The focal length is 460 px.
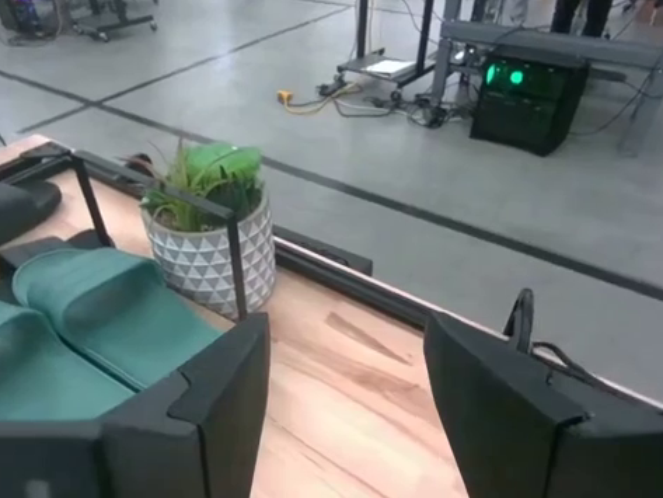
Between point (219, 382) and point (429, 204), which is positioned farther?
point (429, 204)

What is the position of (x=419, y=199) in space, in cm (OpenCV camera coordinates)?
(43.2, -24.3, 227.5)

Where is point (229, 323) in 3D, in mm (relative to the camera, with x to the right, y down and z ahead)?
(-100, 72, 439)

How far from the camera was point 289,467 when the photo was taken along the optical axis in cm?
37.8

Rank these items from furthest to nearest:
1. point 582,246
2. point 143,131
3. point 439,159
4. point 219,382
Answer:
1. point 143,131
2. point 439,159
3. point 582,246
4. point 219,382

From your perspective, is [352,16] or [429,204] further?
[352,16]

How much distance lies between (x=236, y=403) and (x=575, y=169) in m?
2.847

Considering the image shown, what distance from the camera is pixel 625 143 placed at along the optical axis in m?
2.710

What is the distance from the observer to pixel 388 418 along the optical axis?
418 millimetres

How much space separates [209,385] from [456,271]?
6.134 ft

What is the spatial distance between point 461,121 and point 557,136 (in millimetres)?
596

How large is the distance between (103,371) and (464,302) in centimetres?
152.8

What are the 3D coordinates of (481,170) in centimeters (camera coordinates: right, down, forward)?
(81.1, -42.7, 251.9)

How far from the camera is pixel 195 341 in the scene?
38.3 centimetres

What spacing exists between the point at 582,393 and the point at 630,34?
378.7 cm

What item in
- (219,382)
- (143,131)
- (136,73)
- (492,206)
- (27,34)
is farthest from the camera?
(27,34)

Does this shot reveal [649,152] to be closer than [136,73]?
Yes

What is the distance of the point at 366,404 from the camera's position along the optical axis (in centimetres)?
42.8

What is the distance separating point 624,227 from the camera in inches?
83.46

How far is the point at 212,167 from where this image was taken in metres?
0.436

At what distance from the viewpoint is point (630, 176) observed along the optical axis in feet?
8.144

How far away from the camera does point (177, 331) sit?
39.3cm

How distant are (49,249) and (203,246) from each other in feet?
0.711
